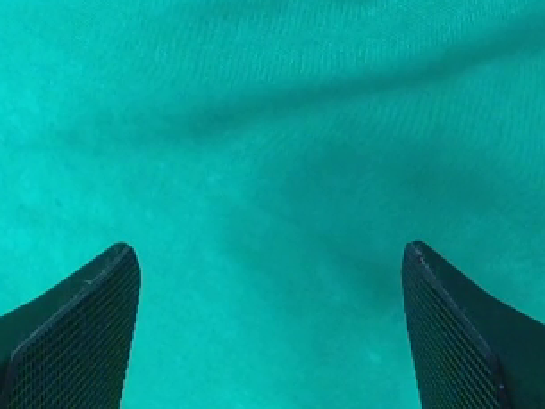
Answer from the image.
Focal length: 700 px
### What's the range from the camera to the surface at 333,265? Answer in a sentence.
Its depth is about 18.6 cm.

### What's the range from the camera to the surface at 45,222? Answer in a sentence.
Its depth is about 20.5 cm.

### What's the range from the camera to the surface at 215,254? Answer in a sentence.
Its depth is about 19.4 cm.

